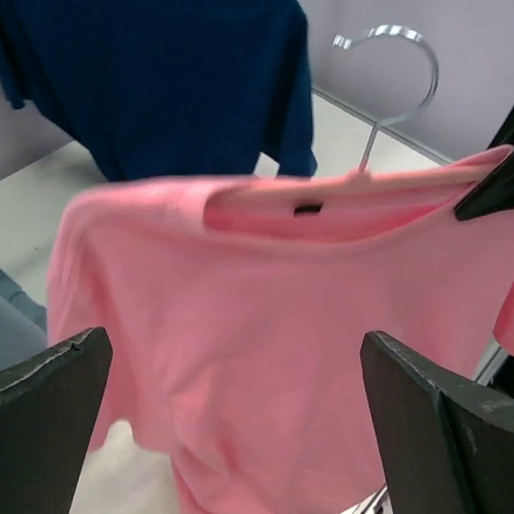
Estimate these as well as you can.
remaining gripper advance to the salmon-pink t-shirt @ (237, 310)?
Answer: Around 110mm forward.
